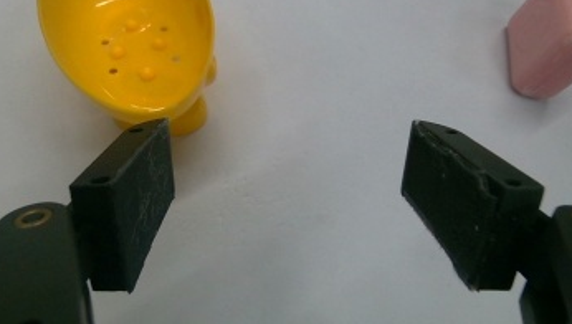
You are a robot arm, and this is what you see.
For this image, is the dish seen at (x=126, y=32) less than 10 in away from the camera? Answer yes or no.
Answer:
Yes
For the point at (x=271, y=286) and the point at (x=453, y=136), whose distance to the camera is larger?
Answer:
The point at (x=271, y=286), by depth.
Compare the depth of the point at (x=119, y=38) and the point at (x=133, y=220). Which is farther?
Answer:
It would be the point at (x=119, y=38).
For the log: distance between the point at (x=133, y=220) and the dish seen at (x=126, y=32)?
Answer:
Approximately 6 in.
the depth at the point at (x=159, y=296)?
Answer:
It's 6 in away.
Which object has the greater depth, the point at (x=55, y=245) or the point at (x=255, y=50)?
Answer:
Farther: the point at (x=255, y=50)
